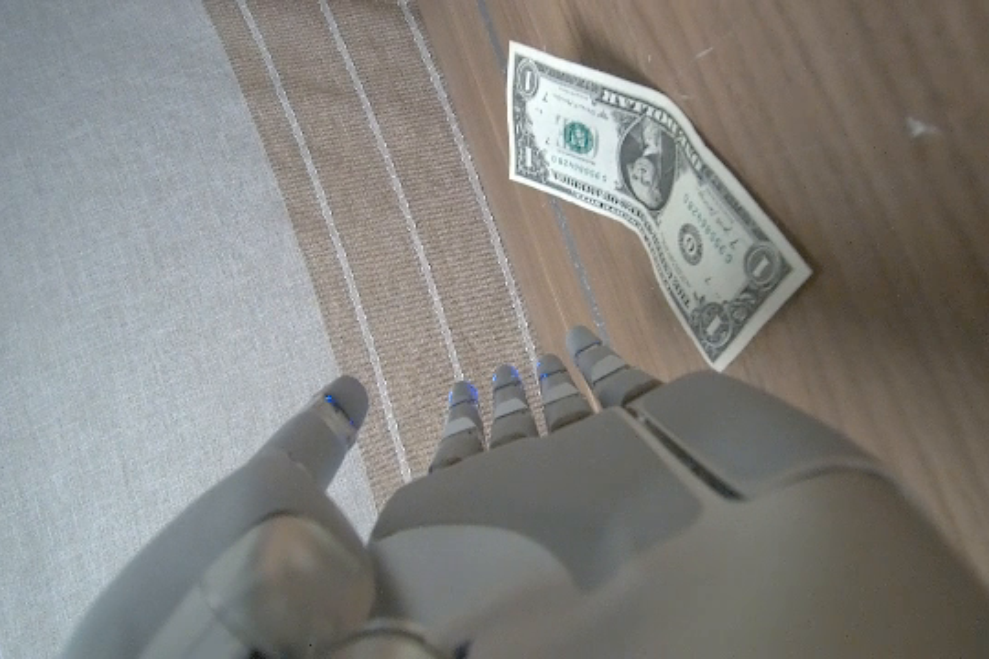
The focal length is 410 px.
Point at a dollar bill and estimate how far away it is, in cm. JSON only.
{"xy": [608, 149], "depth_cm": 18.4}
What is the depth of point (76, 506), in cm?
56.3
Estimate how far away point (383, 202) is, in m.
0.589
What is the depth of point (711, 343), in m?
0.169
